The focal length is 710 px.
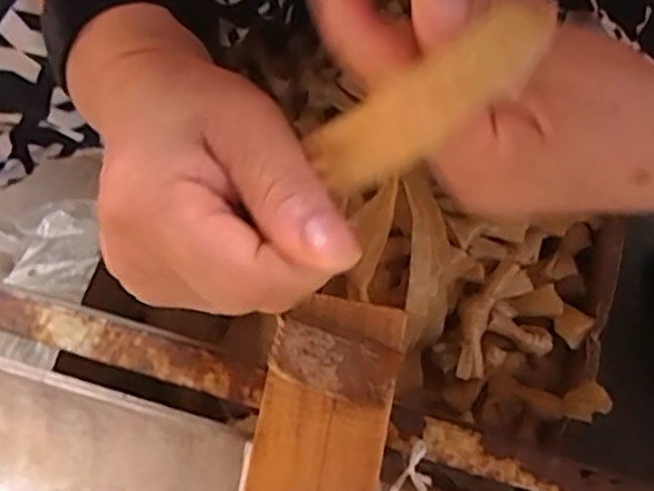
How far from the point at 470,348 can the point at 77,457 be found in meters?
0.227

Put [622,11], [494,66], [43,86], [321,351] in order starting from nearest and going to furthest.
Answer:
[494,66]
[321,351]
[43,86]
[622,11]

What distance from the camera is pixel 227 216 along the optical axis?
0.214 meters

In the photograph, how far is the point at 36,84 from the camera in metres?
0.354

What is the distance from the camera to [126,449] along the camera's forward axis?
0.361m

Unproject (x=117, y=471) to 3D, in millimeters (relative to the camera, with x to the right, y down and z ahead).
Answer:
(-100, 108, 361)

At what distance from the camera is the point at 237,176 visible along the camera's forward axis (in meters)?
0.220

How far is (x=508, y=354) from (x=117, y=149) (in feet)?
1.068

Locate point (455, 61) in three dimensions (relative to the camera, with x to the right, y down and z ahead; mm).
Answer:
(35, -51, 191)

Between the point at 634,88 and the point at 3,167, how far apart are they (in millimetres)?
332

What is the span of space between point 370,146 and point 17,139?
10.75 inches

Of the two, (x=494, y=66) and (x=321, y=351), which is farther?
(x=321, y=351)

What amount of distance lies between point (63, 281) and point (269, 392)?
43.8 centimetres

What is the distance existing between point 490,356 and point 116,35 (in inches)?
12.17

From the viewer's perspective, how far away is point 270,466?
12.99 inches

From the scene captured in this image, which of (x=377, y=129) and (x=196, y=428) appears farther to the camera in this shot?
(x=196, y=428)

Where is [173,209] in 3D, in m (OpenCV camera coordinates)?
(-0.043, -0.010, 0.207)

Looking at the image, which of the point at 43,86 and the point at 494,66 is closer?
the point at 494,66

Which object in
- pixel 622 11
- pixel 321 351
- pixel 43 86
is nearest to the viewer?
pixel 321 351

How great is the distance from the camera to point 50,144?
43.3cm

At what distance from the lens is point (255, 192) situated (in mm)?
216

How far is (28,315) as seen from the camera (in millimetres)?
376

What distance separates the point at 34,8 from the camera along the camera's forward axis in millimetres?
333
